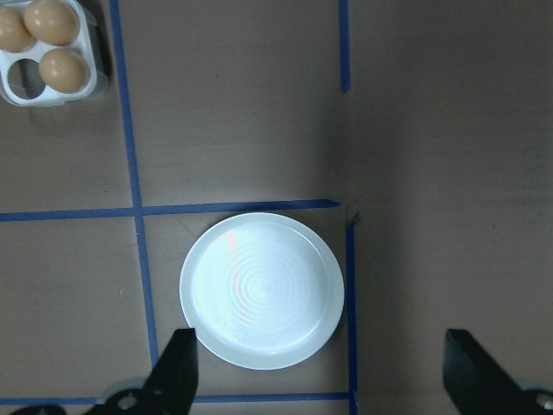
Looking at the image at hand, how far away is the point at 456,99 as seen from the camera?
421 mm

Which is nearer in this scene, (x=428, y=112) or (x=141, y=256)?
(x=428, y=112)

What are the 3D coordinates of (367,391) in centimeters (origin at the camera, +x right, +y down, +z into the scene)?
(10.9, 22.2, 48.3)

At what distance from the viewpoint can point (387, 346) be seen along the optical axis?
0.472 metres

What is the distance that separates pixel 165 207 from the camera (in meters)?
0.454

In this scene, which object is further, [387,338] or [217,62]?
[387,338]

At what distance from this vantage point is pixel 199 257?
1.483 feet

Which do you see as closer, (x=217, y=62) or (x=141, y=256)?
(x=217, y=62)

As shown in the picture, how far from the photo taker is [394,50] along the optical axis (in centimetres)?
41.6

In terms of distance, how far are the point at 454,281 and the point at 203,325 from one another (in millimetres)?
291

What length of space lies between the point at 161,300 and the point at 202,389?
0.122 metres

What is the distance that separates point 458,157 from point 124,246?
384 mm

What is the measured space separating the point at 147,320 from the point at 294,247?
19.7 cm

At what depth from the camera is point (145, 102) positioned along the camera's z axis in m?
0.435

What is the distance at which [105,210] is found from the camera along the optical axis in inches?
18.01

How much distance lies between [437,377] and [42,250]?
1.599 feet

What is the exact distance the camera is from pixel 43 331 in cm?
48.7

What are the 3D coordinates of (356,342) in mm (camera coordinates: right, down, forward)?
(94, 159, 472)

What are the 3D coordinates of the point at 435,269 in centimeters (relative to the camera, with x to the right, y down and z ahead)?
(18.0, 7.0, 45.3)

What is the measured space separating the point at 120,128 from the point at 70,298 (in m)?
0.211

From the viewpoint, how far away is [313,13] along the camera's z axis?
1.355 ft
